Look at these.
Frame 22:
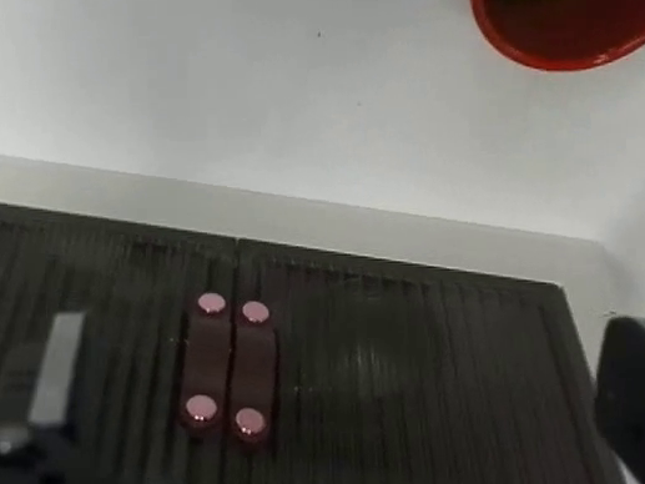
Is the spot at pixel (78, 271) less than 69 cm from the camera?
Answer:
Yes
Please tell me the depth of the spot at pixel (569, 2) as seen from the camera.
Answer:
43.9 cm
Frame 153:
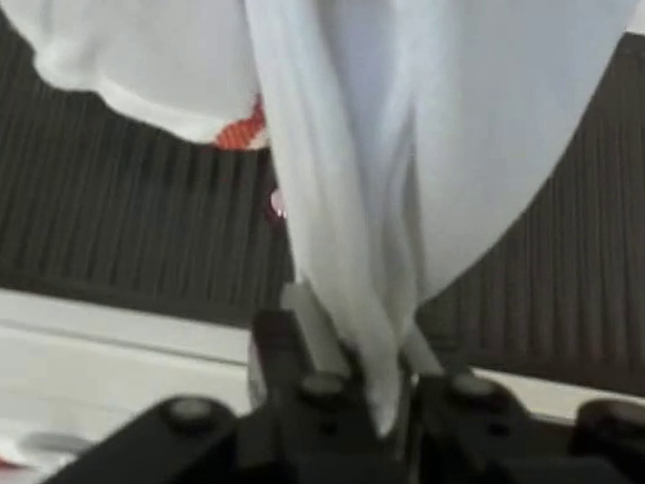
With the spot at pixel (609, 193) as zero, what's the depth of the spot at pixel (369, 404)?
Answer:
-34.6 cm
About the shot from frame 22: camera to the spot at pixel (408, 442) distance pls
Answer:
45.2 cm
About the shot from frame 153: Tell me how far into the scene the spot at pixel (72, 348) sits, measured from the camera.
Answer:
41.7 cm
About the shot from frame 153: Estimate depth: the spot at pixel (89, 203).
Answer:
44.2 cm
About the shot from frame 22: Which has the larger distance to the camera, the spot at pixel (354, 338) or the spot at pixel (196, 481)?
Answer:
The spot at pixel (354, 338)
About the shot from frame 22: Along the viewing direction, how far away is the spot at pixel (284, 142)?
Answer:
54.7 cm
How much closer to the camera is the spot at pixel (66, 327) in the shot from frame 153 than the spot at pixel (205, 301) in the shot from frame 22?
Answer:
6.7 cm
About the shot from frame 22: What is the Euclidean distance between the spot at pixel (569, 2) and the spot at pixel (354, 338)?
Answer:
19.2 cm
